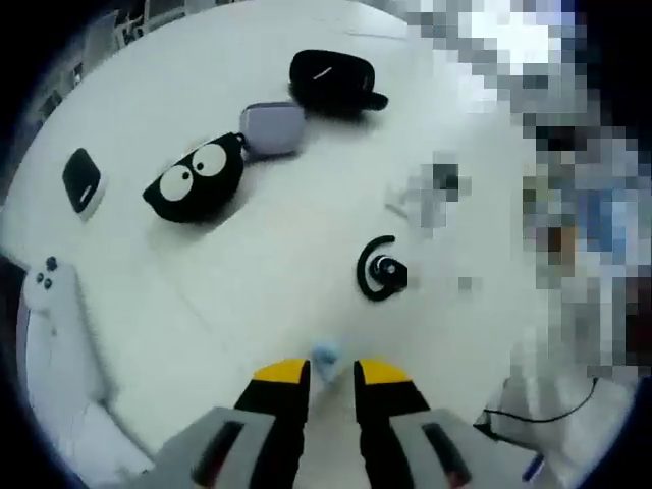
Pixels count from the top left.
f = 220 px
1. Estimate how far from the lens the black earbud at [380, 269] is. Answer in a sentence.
The estimated depth of the black earbud at [380, 269] from the camera is 14.2 centimeters.
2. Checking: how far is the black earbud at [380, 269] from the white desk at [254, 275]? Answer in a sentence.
A string stretched from the black earbud at [380, 269] to the white desk at [254, 275] would measure 8.4 centimeters.
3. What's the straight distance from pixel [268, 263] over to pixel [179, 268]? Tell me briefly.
The distance from pixel [268, 263] to pixel [179, 268] is 6.4 centimeters.
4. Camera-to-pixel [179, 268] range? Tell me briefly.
Looking through the camera, pixel [179, 268] is about 12.1 centimeters away.
